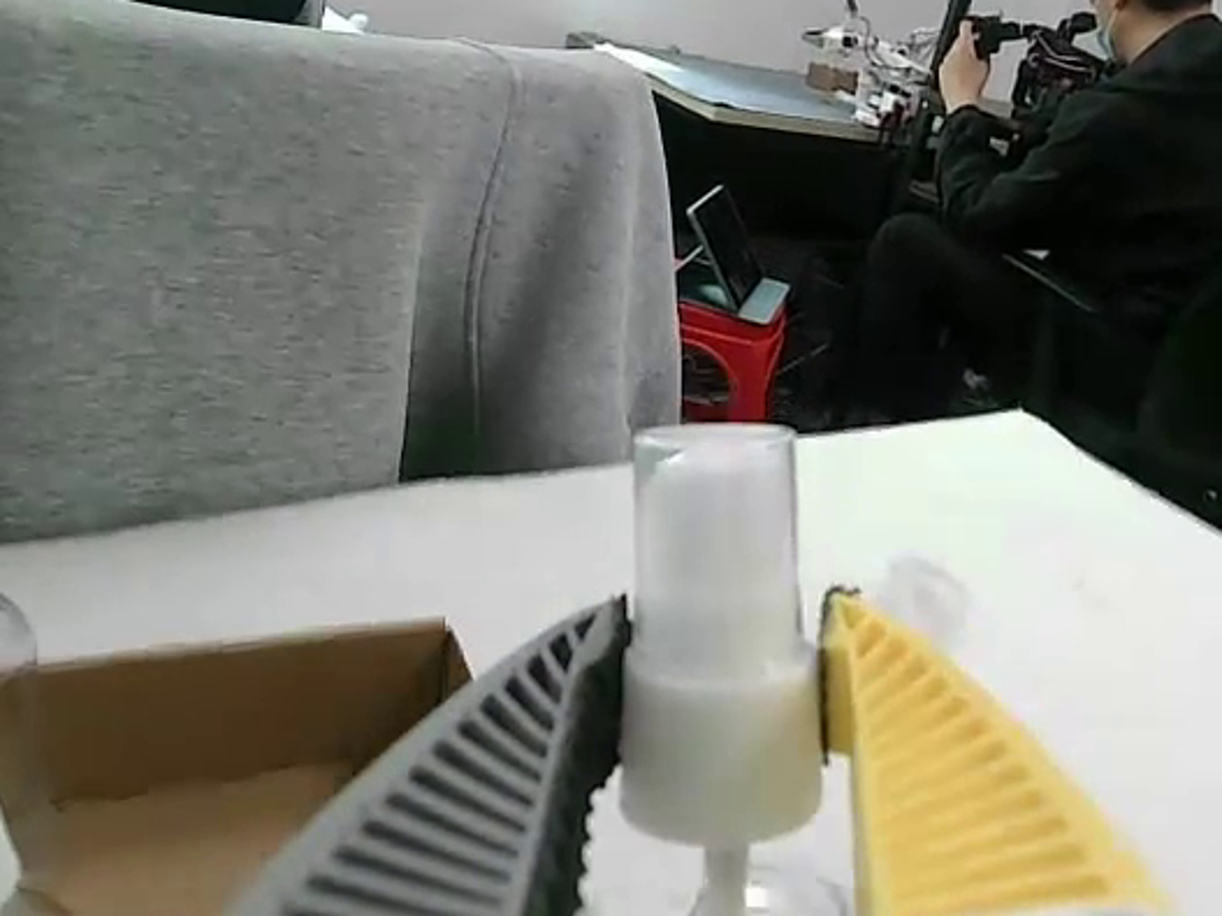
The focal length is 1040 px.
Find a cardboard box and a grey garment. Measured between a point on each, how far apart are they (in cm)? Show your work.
Cardboard box: pixel (193, 759), depth ≈ 30.9 cm
Grey garment: pixel (295, 244), depth ≈ 43.0 cm
Difference in the image plane ≈ 17.2 cm
Depth difference = 43.0 - 30.9 = 12.1 cm
Distance = √(difference in the image plane² + depth difference²) = √(17.2² + 12.1²) = 21.0 cm
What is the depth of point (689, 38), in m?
2.725
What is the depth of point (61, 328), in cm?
38.6
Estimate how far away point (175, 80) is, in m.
0.376
